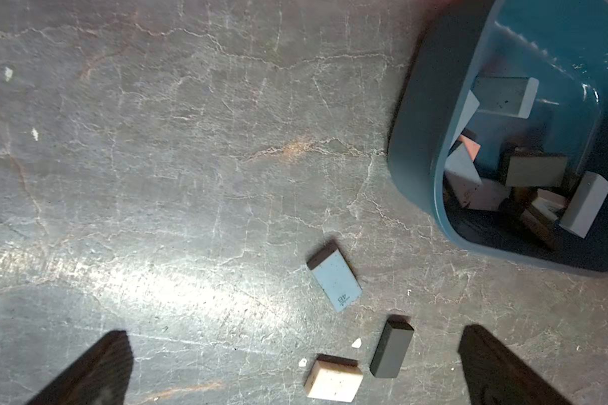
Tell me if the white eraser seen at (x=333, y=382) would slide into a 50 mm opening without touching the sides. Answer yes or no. yes
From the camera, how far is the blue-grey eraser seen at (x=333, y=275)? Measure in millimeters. ~246 mm
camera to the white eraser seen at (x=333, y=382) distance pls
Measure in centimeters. ~26.7 cm
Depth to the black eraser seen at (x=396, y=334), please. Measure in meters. ~0.282 m
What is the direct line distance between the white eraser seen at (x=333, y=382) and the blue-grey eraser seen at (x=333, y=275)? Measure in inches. ~3.5 in
